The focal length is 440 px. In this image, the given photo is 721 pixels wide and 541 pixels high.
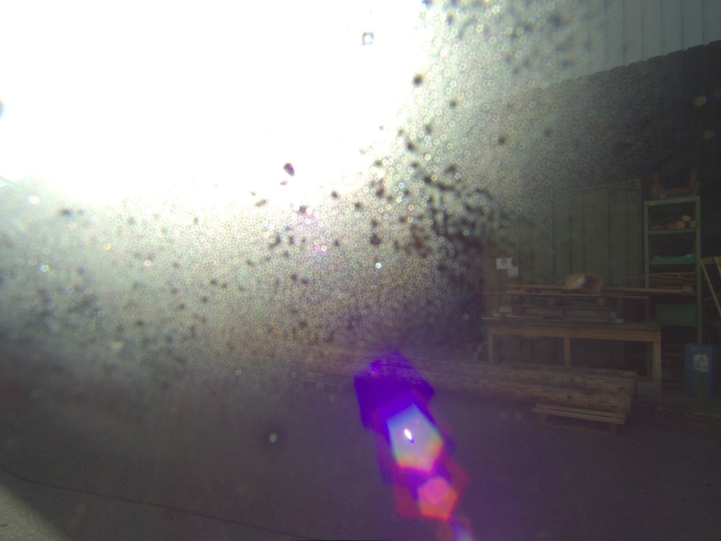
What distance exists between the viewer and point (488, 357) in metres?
8.17

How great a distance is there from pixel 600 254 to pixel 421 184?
9.04m

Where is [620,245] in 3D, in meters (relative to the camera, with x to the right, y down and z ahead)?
(4.03, -0.37, 7.09)

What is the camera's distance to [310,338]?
10.4 m

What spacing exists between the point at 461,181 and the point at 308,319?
7.69m

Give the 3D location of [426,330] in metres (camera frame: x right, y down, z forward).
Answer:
(1.69, 1.47, 11.39)

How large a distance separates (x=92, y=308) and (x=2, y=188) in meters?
8.79

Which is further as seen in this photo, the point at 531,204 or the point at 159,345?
the point at 159,345

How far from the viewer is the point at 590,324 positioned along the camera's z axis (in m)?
6.12

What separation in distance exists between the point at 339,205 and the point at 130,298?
350 inches

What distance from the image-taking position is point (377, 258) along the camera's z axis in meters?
13.0

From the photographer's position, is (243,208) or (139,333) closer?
(139,333)

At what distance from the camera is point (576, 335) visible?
6.11 metres

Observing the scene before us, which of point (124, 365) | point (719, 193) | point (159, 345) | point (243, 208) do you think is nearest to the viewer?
point (124, 365)

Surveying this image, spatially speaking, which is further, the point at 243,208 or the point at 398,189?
the point at 243,208

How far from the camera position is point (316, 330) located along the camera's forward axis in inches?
432

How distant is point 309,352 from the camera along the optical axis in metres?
9.42

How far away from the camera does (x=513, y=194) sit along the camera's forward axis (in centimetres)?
840

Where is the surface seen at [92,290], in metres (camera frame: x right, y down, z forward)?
(-8.73, 0.63, 13.99)

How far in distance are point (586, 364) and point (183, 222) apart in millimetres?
21573

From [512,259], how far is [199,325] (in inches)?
313

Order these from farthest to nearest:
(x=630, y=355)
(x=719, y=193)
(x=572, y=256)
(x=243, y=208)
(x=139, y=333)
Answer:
(x=243, y=208), (x=719, y=193), (x=139, y=333), (x=572, y=256), (x=630, y=355)

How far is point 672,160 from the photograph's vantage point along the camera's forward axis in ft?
40.5
